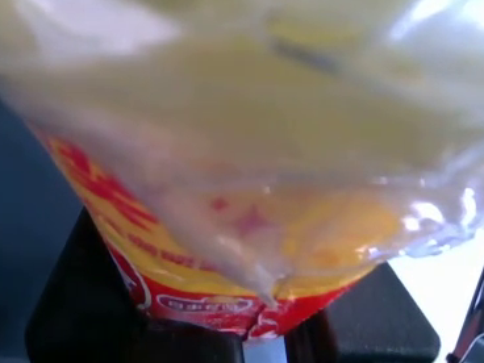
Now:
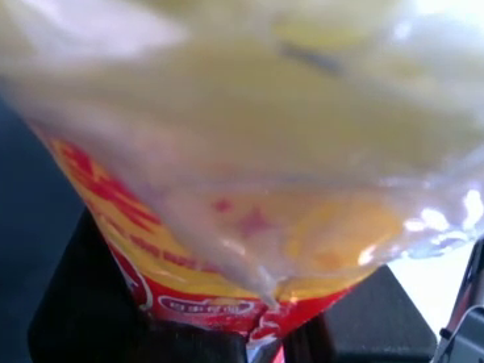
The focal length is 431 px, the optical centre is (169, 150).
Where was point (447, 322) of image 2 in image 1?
[455, 347]
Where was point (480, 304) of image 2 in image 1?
out of view
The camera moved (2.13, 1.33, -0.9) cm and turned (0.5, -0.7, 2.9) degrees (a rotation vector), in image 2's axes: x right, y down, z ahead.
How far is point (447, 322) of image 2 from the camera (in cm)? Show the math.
Same point in image 1: (455, 347)
Lens distortion: too large to triangulate
Depth by eye ≈ 44.8 cm
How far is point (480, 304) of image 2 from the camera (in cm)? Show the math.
Same point in image 1: out of view, so can't triangulate
Depth by eye ≈ 41.8 cm
